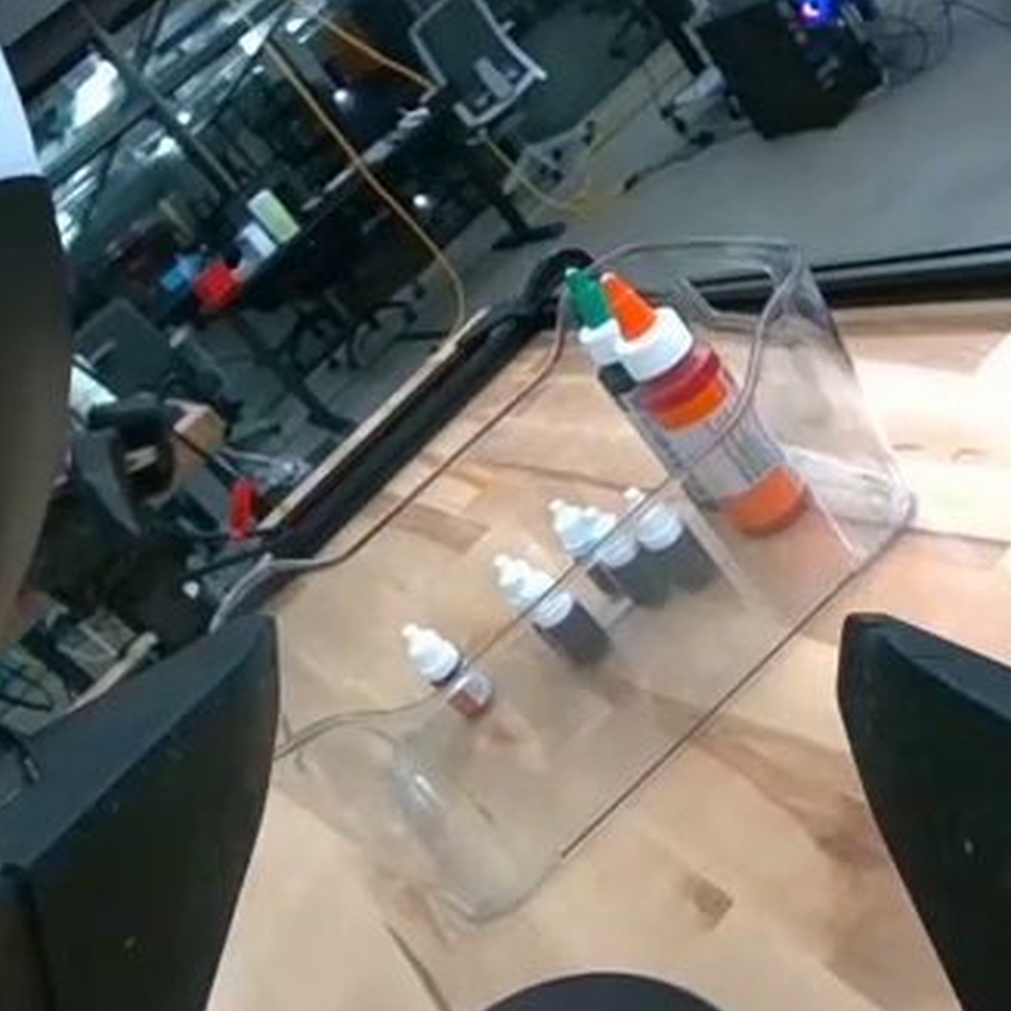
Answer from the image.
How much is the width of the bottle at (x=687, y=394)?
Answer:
3.3 centimeters
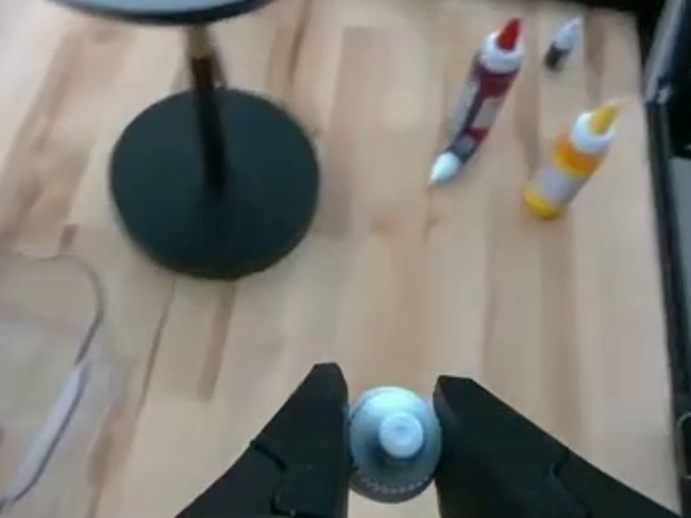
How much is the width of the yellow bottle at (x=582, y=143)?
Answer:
3.5 centimeters
